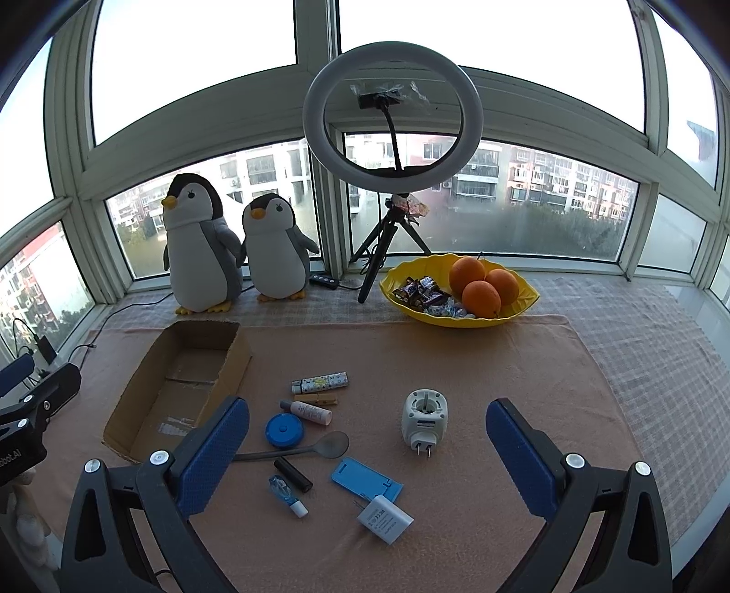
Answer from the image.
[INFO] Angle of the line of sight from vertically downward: 55 degrees
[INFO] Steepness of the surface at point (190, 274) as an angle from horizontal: 79 degrees
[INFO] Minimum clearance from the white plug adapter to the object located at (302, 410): 9 centimetres
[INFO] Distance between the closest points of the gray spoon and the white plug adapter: 6 centimetres
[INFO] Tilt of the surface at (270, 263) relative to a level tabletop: 83 degrees
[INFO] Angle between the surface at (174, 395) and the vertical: 89 degrees
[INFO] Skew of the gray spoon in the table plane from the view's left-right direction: 5 degrees
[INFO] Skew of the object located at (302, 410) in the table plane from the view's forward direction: 70 degrees
